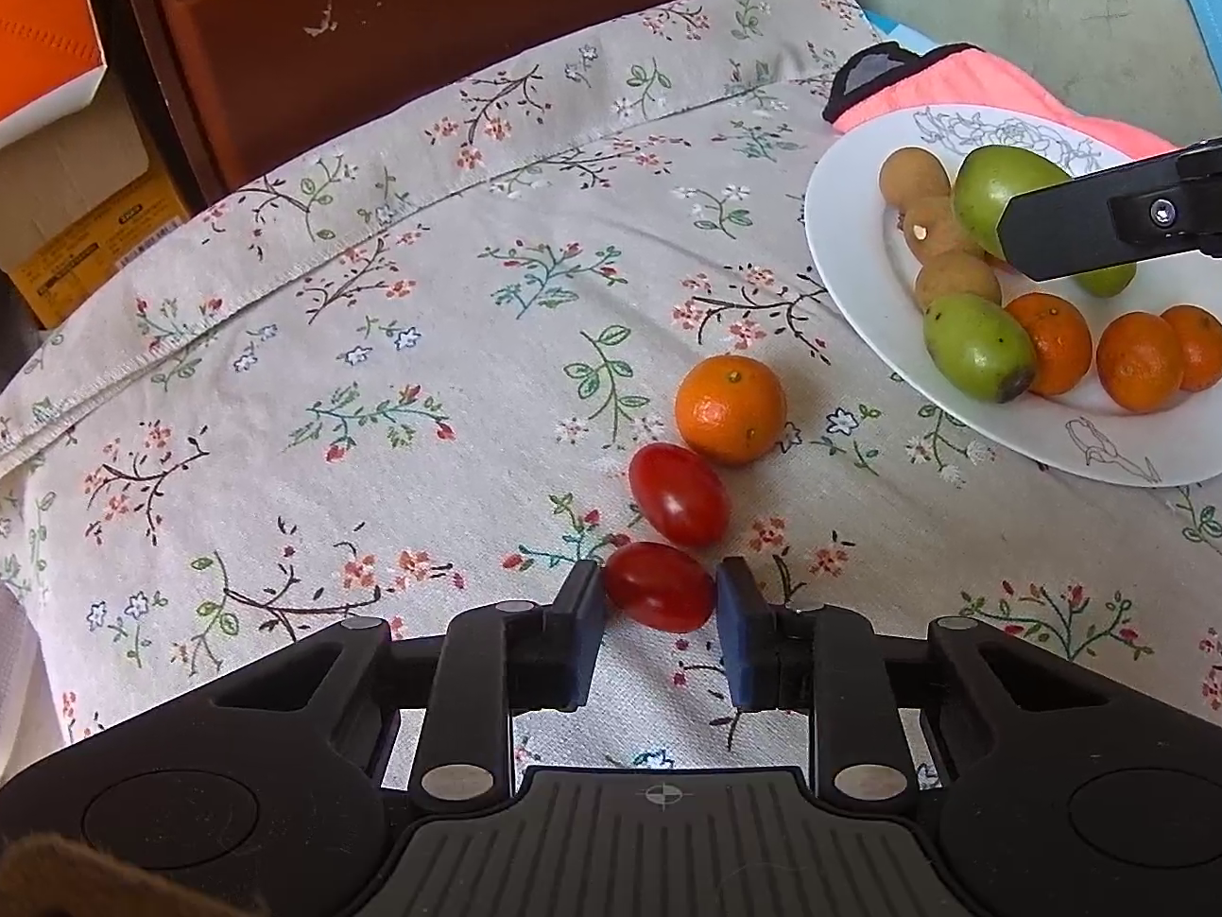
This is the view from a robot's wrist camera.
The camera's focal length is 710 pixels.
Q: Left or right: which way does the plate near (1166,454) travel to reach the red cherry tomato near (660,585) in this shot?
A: left
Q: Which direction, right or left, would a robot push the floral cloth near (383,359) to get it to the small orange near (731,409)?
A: right
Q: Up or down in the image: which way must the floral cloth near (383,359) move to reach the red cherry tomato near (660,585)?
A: down
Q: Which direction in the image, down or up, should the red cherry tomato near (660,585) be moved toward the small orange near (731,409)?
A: up
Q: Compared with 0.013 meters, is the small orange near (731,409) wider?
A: yes
